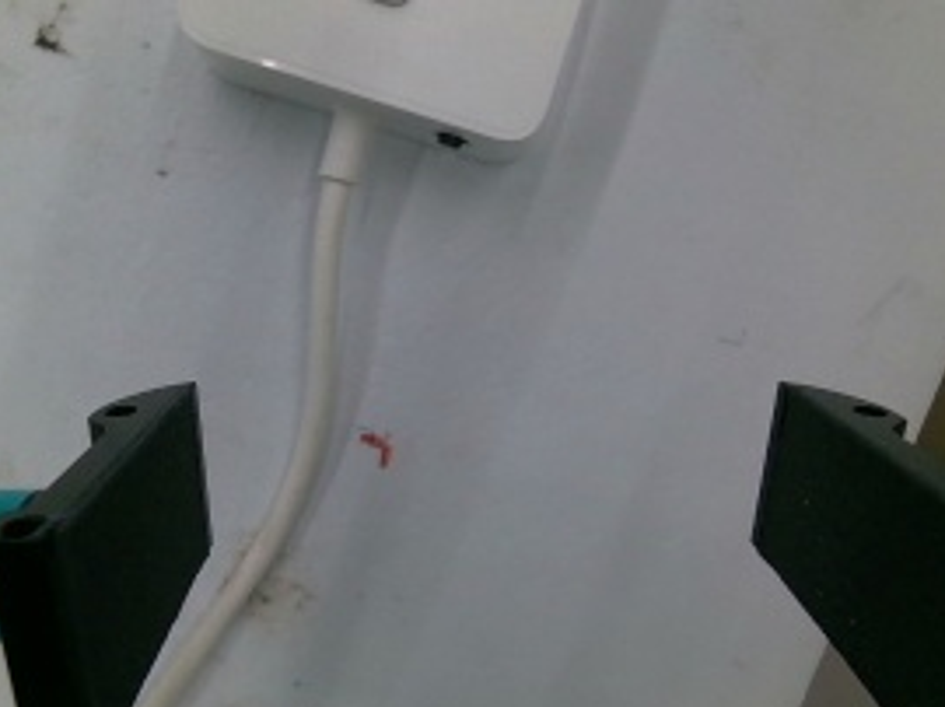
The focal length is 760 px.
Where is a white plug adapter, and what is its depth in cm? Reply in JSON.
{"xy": [446, 64], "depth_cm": 16.8}
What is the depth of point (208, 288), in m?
0.205
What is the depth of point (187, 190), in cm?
20.1
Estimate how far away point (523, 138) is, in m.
0.171
